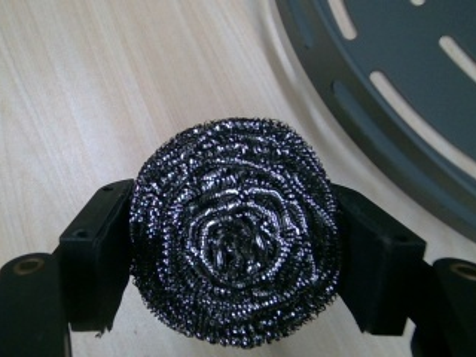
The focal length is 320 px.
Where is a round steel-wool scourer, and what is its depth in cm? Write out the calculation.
Location: (234, 232)
Edge pixels: (131, 238), (336, 229)
Apparent size = √((336 - 131)² + (238 - 229)²) = 205 px
Actual size ≈ 4.3 cm
Depth = focal length × actual size / apparent size = 320 × 4.3 / 205 = 6.7 cm
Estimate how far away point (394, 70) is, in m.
0.170
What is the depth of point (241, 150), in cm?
6.8
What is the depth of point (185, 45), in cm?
18.3
